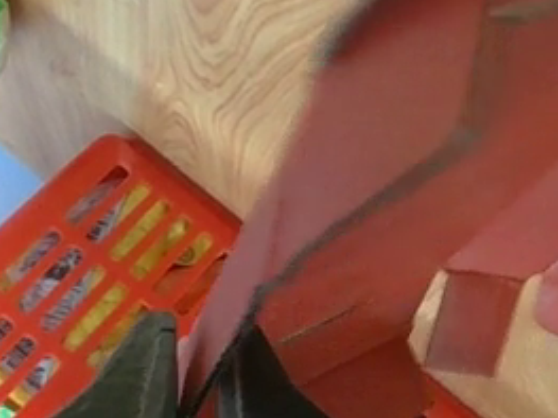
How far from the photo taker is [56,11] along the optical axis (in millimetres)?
413

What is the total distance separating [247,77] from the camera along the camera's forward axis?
1.121 ft

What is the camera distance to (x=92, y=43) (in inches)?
16.44

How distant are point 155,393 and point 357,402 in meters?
0.104

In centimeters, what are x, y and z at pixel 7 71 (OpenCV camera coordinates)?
(-16.7, -8.5, 54.9)

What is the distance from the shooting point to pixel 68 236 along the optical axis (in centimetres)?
45.6

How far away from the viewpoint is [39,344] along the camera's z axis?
43.5 cm

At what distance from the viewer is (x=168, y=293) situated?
465 mm

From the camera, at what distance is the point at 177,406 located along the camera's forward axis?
10.4cm

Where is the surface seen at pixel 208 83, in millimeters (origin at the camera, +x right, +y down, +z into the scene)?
(-29, -51, 370)

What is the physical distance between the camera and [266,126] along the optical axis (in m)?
0.367

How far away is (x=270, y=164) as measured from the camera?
1.315ft

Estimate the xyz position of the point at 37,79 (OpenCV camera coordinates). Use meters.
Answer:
(-0.142, -0.076, 0.524)

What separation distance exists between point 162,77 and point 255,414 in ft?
1.027
